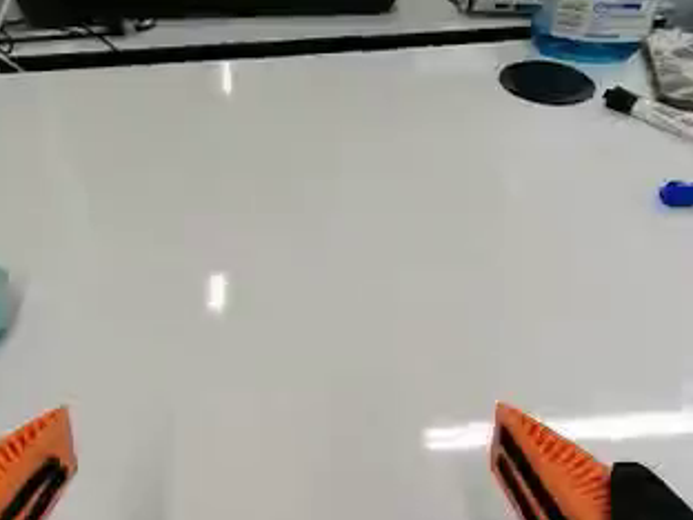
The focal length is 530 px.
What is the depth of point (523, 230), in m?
0.373
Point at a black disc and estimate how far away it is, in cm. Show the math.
Pixel: (545, 83)
Edge pixels: (500, 82), (591, 82)
Apparent size = 591 − 500 = 91 px
Actual size ≈ 8.8 cm
Distance = focal length × actual size / apparent size = 530 × 8.8 / 91 = 51.3 cm
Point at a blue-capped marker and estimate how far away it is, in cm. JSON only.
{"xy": [678, 194], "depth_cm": 38.1}
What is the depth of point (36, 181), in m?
0.423
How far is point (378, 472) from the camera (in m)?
0.257
